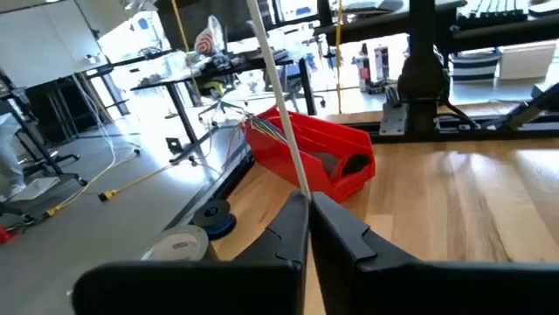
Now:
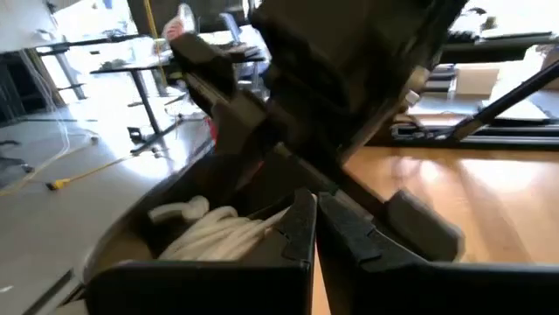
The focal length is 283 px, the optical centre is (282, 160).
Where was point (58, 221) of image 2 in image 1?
[109, 230]
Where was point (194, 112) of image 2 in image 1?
[227, 119]
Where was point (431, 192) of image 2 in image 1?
[483, 188]
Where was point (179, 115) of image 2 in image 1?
[213, 123]
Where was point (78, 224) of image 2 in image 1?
[126, 232]
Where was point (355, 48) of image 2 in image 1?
moved
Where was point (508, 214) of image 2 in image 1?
out of view
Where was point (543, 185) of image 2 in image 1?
out of view
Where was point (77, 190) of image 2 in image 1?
[124, 200]
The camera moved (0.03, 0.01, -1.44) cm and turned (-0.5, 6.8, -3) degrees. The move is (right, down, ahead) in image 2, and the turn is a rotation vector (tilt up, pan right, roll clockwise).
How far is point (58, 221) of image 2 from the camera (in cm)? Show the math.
Match in image 1: (109, 230)
Lens distortion: small
With the camera's turn undone = (109, 230) rotated by (0.5, -6.8, 3) degrees = (56, 223)
Shift in x = 56 − 58 = -2 px, too small to triangulate
Depth ≈ 204.7 cm
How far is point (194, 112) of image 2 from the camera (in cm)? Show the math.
Match in image 1: (227, 119)
Lens distortion: small
With the camera's turn undone = (227, 119) rotated by (0.5, -6.8, 3) degrees = (193, 111)
Shift in x = 193 − 194 = -1 px, too small to triangulate
Depth ≈ 350.6 cm
